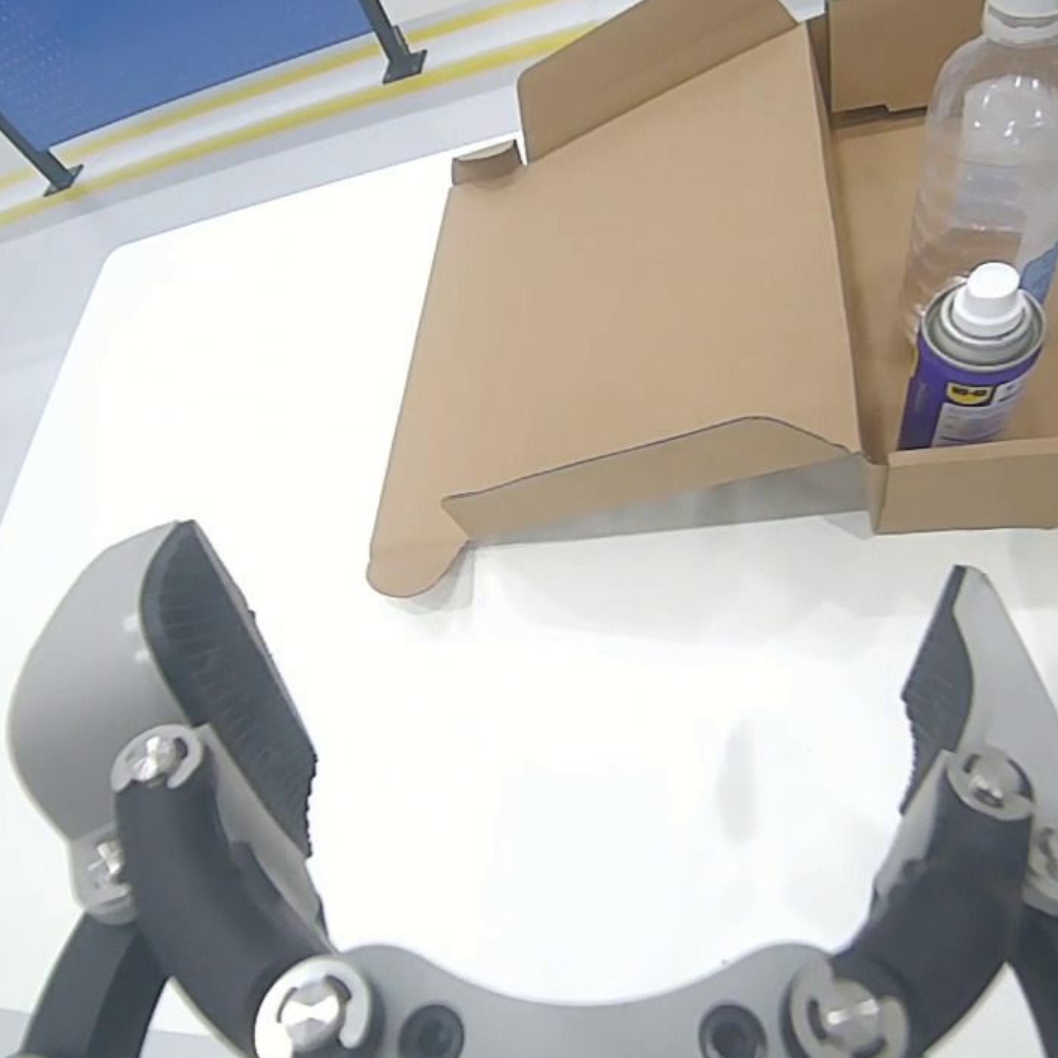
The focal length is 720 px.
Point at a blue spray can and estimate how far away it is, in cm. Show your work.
Position in the image: (979, 338)
Opposite edges: (917, 349), (1029, 371)
Apparent span = sqrt((1029 - 917)^2 + (371 - 349)^2) = 114 px
Actual span ≈ 4.0 cm
Distance from the camera = focal length * actual span / apparent span = 720 * 4.0 / 114 = 25.3 cm
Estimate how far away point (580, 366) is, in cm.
39.4
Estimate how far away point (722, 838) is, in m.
0.302
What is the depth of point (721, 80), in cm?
43.6
